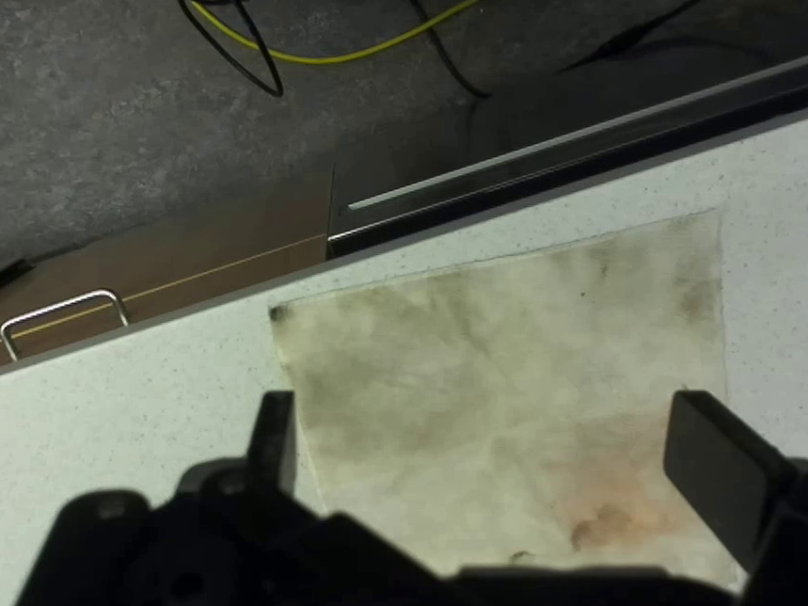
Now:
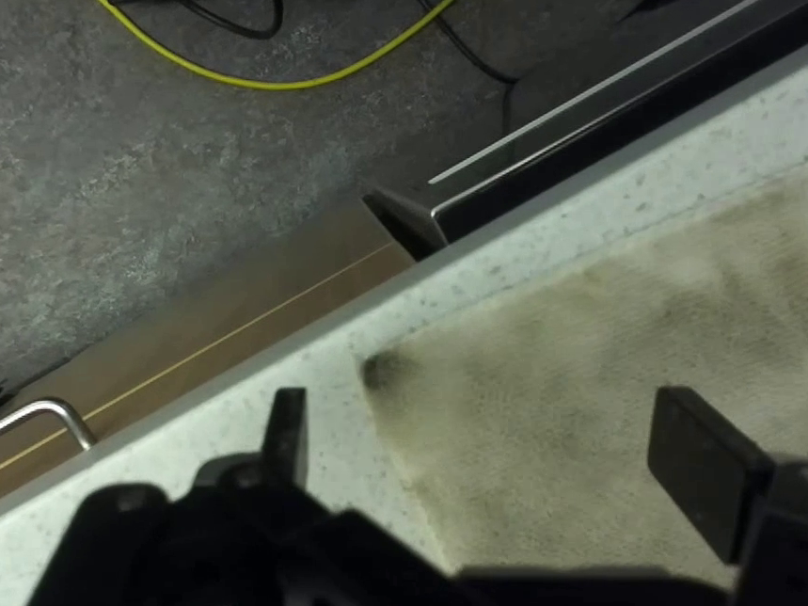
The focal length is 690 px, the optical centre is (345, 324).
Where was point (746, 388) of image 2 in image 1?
[430, 349]
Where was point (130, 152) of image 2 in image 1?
[157, 86]
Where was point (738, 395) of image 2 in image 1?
[427, 351]
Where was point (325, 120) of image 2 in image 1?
[323, 94]
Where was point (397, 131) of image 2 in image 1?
[379, 115]
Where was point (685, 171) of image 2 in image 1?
[417, 253]
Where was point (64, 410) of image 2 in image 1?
[114, 296]
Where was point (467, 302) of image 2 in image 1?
[318, 289]
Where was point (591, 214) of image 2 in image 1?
[376, 262]
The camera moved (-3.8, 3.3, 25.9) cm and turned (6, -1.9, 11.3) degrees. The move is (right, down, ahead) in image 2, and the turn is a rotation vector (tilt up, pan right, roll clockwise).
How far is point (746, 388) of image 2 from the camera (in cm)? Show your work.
Match in image 1: (430, 349)
Lens distortion: small
Corrected for the turn = (430, 349) rotated by (-6, 1.9, -11.3) degrees = (464, 402)
Shift in x = 464 − 746 = -282 px
Pixels from centre = 464 − 345 = 119 px
Depth = (focal length × move right − pixels from centre × move ahead) / shift = (690 × (-3.8) − 119 × 25.9) / (-282) = (-2622 − 3082.1) / (-282) = -5704.1 / (-282) = 20.2 cm
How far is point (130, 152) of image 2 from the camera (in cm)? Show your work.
Match in image 1: (157, 86)
Lens distortion: small
Corrected for the turn = (157, 86) rotated by (-6, 1.9, -11.3) degrees = (152, 203)
Shift in y = 203 − 152 = 51 px
Pixels from centre = 203 − 324 = -121 px
Depth = (focal length × move down − pixels from centre × move ahead) / shift = (690 × 3.3 − (-121) × 25.9) / 51 = (2277 − (-3133.9)) / 51 = 5410.9 / 51 = 106.1 cm
